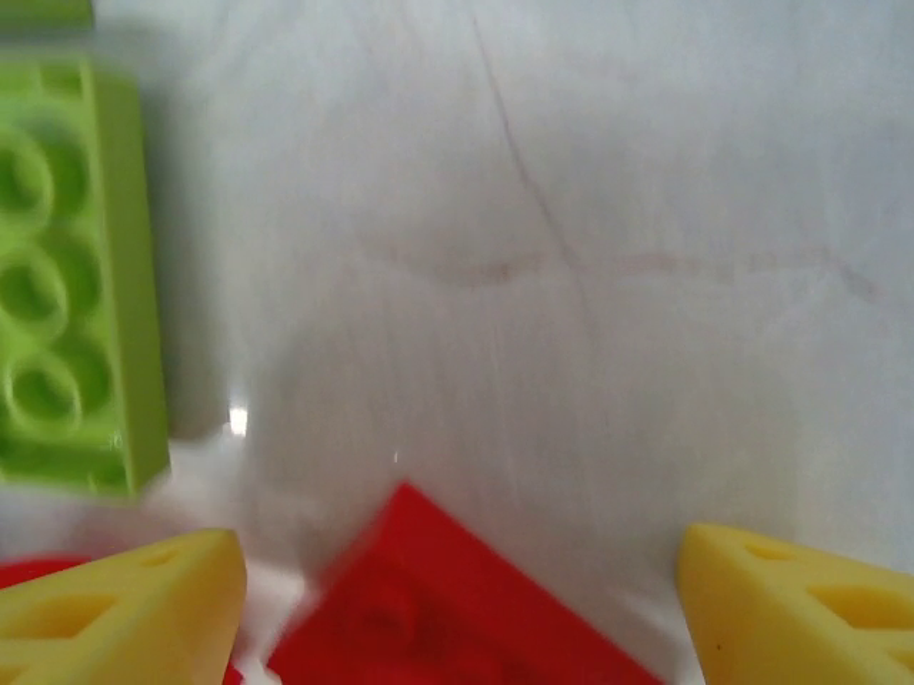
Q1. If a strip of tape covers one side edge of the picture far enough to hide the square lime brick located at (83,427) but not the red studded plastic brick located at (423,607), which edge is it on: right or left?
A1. left

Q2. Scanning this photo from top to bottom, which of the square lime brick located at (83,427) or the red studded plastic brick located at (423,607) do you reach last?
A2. the red studded plastic brick

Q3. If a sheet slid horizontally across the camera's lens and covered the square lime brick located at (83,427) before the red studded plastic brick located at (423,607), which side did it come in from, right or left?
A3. left

